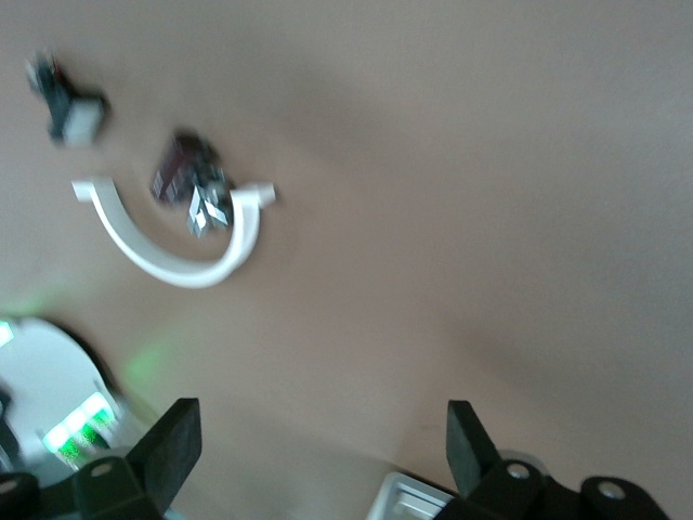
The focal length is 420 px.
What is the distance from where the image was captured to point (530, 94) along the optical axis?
0.250 metres

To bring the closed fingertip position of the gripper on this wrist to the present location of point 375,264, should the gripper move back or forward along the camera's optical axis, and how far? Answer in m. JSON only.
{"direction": "forward", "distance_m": 0.176}

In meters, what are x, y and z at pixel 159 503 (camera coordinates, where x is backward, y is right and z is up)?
(-0.121, -0.055, -0.069)

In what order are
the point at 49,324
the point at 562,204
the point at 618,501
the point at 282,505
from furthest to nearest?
1. the point at 282,505
2. the point at 49,324
3. the point at 562,204
4. the point at 618,501

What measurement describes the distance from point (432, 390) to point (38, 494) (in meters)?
0.327

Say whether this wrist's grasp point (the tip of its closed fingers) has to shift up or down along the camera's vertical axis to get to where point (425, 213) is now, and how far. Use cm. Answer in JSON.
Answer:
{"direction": "up", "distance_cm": 9.9}

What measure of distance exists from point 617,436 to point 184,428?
35.5cm

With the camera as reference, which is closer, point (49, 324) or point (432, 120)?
point (432, 120)

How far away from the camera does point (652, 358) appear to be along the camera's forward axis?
0.302 m

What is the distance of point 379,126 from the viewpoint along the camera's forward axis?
0.287m

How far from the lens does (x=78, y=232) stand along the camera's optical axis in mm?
439

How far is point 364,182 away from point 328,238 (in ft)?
0.192

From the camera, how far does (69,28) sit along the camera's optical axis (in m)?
0.330

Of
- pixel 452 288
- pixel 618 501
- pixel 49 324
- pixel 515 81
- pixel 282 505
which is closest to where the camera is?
pixel 618 501

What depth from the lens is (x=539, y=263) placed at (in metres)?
0.296

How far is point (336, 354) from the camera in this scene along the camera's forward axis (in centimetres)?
40.0

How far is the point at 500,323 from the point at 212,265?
10.05 inches

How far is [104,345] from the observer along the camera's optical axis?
521mm

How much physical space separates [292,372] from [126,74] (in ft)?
1.003

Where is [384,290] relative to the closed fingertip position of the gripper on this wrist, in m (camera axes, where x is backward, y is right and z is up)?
(-0.184, 0.039, 0.040)

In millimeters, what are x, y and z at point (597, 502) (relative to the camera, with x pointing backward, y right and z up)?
(-92, 55, -53)

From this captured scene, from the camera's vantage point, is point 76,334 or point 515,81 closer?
point 515,81

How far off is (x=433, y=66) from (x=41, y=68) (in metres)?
0.317

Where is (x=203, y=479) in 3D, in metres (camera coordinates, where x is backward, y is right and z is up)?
(-0.598, -0.211, -0.308)

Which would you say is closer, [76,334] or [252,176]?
[252,176]

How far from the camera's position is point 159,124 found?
0.344 metres

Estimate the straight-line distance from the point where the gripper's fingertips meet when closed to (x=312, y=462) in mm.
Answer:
373
